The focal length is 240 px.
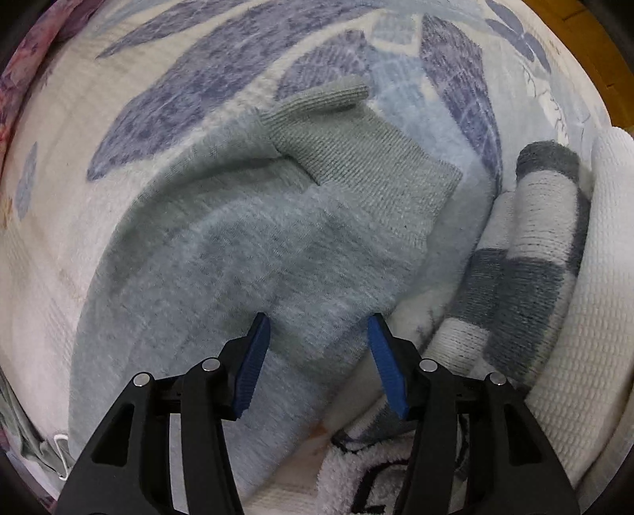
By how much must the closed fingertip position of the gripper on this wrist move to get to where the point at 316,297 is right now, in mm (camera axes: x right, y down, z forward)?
(-1, -20, -15)

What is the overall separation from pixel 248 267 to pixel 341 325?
0.171 ft

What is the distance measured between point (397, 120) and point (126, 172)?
0.173 metres

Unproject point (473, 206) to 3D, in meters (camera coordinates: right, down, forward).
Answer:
(0.095, -0.034, 0.123)

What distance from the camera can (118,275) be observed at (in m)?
0.103

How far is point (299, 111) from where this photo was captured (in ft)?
0.321

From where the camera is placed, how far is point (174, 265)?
0.348 feet

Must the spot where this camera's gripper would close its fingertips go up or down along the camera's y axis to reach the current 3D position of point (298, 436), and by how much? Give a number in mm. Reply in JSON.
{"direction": "down", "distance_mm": 69}

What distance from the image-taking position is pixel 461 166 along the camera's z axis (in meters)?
0.120

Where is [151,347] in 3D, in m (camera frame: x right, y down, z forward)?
(-0.091, 0.047, 0.106)

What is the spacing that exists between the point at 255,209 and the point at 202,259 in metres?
0.035

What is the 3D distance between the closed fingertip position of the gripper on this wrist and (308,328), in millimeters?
16

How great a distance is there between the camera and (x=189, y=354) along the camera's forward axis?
0.353 feet

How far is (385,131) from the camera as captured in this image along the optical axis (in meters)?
0.112

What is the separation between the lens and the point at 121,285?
10.4 cm

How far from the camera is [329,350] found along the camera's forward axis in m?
0.116

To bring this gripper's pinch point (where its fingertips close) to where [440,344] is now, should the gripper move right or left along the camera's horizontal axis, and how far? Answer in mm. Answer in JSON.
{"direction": "right", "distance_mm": 64}

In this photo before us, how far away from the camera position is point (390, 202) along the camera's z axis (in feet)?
0.360

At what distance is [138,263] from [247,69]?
0.442 feet

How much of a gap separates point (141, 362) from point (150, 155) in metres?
0.126

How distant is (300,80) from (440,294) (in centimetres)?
14.9

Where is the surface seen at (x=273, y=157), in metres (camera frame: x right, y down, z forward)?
(-0.021, -0.050, 0.108)
